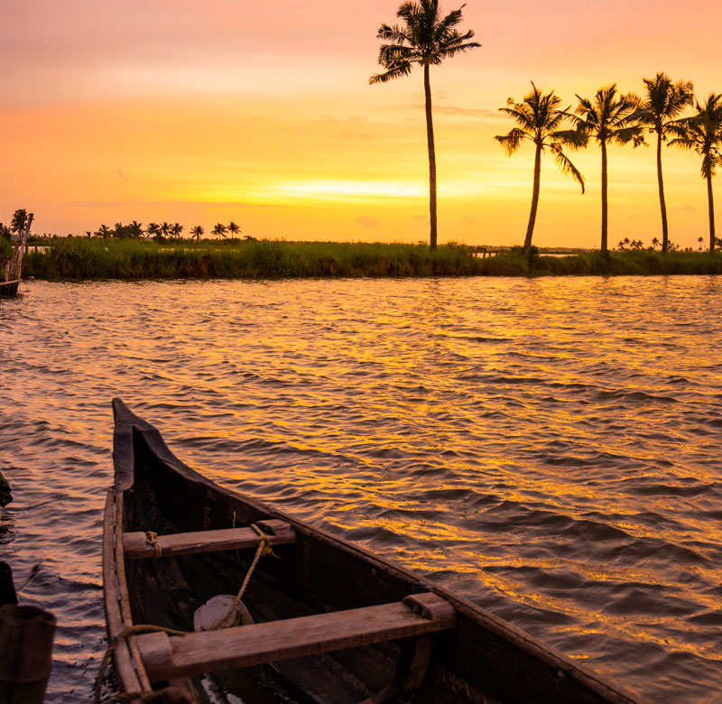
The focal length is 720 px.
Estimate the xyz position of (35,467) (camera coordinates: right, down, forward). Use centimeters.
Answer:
(-366, 131, 816)

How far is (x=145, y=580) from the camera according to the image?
465 centimetres

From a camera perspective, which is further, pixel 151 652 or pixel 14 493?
pixel 14 493

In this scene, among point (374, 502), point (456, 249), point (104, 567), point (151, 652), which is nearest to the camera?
point (151, 652)

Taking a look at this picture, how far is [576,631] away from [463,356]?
37.6 feet

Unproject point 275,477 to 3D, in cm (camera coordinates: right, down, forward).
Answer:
(-94, 138, 797)

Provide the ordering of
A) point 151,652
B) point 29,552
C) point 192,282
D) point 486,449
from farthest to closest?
point 192,282, point 486,449, point 29,552, point 151,652

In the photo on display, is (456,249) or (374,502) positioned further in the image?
(456,249)

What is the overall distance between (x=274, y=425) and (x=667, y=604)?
607 centimetres

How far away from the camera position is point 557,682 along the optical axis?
2.99 metres

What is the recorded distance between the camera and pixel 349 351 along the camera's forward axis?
1672cm

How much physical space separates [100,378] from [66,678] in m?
9.73

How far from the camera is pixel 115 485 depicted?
5293 mm

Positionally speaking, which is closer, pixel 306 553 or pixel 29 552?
pixel 306 553

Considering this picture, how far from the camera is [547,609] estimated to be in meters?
5.08

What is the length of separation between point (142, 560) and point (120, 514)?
36 cm

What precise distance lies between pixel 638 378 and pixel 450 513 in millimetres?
7445

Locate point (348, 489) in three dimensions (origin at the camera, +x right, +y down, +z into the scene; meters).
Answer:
(-0.13, 1.44, 7.57)

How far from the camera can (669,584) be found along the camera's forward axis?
5441mm

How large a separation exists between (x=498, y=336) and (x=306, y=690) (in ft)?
53.4

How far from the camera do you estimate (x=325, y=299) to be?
29703 mm

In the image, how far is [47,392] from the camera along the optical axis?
12.1m

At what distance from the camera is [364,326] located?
69.8ft
